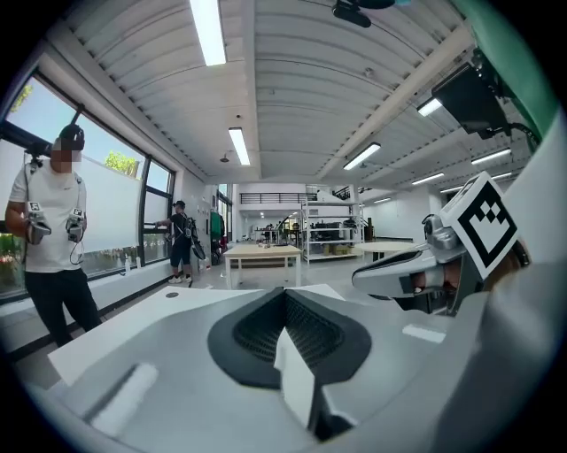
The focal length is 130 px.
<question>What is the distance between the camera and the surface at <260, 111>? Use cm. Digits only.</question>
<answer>168.9</answer>
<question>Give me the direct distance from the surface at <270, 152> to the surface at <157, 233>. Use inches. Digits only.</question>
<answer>120.8</answer>
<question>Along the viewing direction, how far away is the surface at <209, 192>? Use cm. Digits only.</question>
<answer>436.5</answer>
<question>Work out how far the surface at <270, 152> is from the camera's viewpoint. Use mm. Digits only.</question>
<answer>2887</answer>
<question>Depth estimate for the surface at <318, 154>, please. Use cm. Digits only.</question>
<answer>297.4</answer>
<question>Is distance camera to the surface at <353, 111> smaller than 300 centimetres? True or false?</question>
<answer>True.</answer>
